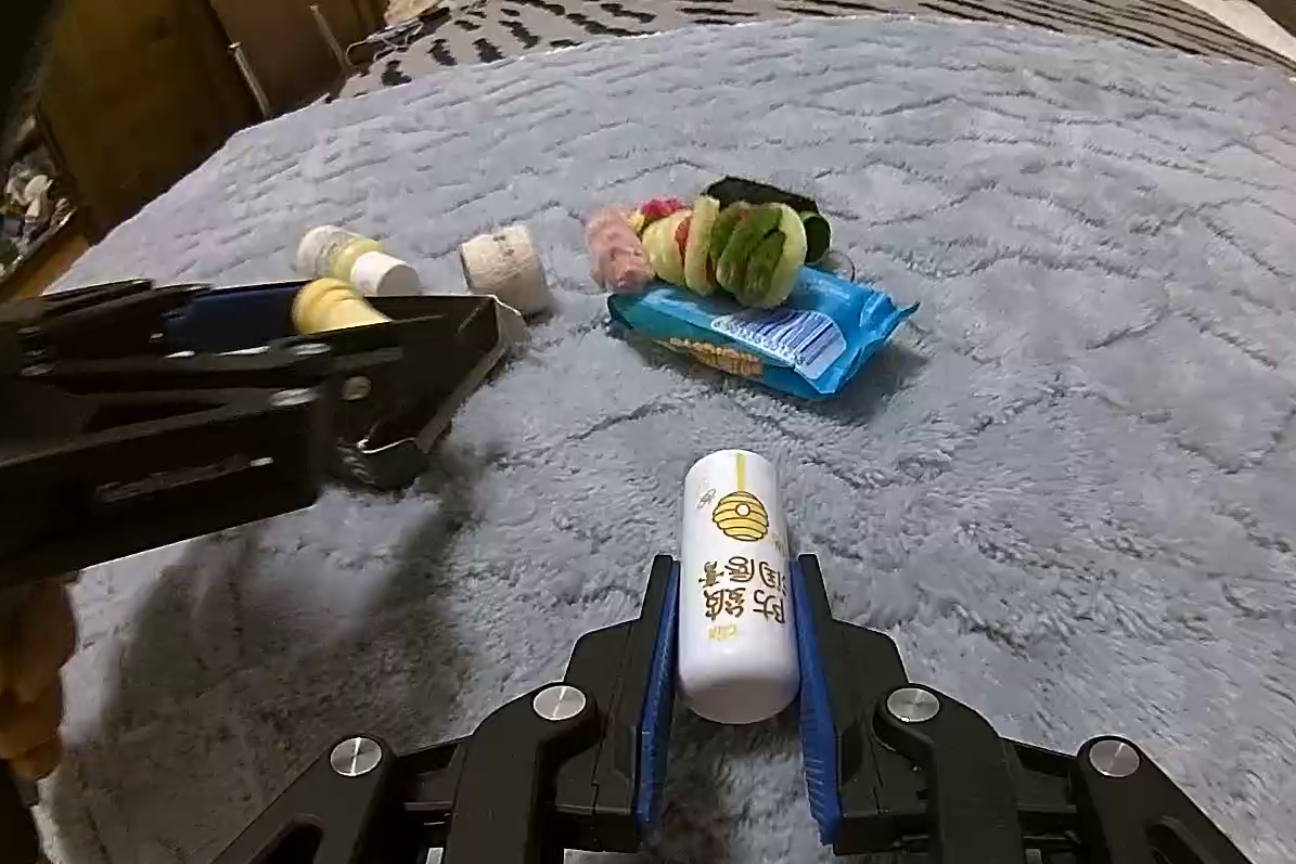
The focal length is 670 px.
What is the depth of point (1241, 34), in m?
0.648
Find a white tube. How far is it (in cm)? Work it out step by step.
Position in the image: (739, 588)
Edge pixels: (679, 591), (790, 583)
Apparent size = sqrt((790 - 679)**2 + (591 - 583)**2) = 111 px
Physical size ~ 1.8 cm
Distance = focal length * physical size / apparent size = 670 * 1.8 / 111 = 10.9 cm
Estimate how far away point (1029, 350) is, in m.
0.177
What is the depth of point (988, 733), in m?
0.069
